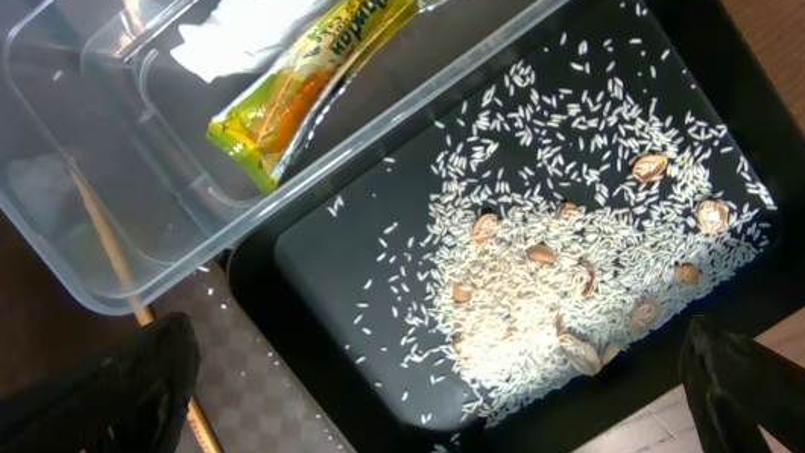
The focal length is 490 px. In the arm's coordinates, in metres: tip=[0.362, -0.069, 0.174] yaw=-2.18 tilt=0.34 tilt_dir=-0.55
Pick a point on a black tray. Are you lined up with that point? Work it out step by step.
Black tray: at (804, 266)
Going straight down, the gripper lands at: (441, 213)
Error right in the picture ≈ 0.194 m
Error up in the picture ≈ -0.026 m
Picture right, in the arm's axes = (cos(yaw), sin(yaw)) = (cos(-2.18), sin(-2.18)) = (-0.572, -0.820)
Picture up, in the arm's axes = (-sin(yaw), cos(yaw)) = (0.820, -0.572)
Move = error right × picture right + error up × picture up = 0.194 × (-0.572, -0.820) + (-0.026) × (0.820, -0.572) = (-0.132, -0.144) m
New position = tip + move = (0.362, -0.069) + (-0.132, -0.144) = (0.230, -0.213) m
Distance to move = √((-0.132)² + (-0.144)²) = 0.195 m
Lined up (within 0.02 m)? 0.195 ≥ 0.02, so no
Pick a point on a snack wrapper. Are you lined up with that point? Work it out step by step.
Snack wrapper: at (260, 128)
Going straight down, the gripper lands at: (441, 213)
Error right in the picture ≈ -0.092 m
Error up in the picture ≈ 0.047 m
Picture right, in the arm's axes = (cos(yaw), sin(yaw)) = (cos(-2.18), sin(-2.18)) = (-0.572, -0.820)
Picture up, in the arm's axes = (-sin(yaw), cos(yaw)) = (0.820, -0.572)
Move = error right × picture right + error up × picture up = -0.092 × (-0.572, -0.820) + 0.047 × (0.820, -0.572) = (0.091, 0.049) m
New position = tip + move = (0.362, -0.069) + (0.091, 0.049) = (0.453, -0.020) m
Distance to move = √(0.091² + 0.049²) = 0.103 m
Lined up (within 0.02 m)? 0.103 ≥ 0.02, so no
